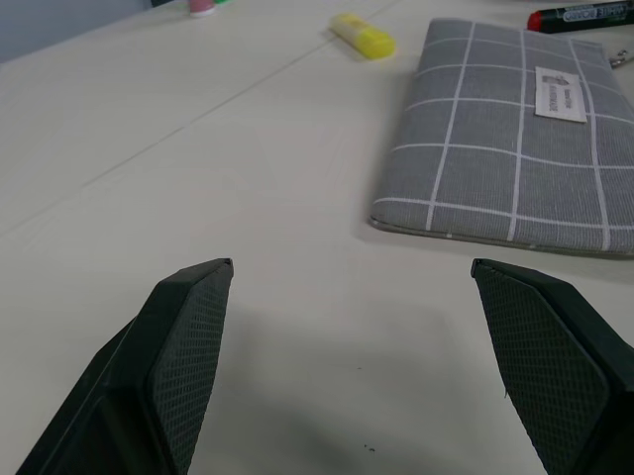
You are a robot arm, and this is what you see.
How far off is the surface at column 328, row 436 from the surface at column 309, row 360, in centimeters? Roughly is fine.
Looks like 3 centimeters.
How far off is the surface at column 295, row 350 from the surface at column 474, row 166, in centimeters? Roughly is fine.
Looks like 12 centimeters.
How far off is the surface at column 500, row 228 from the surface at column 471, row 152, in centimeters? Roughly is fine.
Looks like 5 centimeters.
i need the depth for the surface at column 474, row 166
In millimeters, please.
Around 189 millimeters.
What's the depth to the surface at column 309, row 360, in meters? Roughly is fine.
Estimated at 0.14 meters.
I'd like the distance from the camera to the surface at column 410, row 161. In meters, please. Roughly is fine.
0.20 meters from the camera.
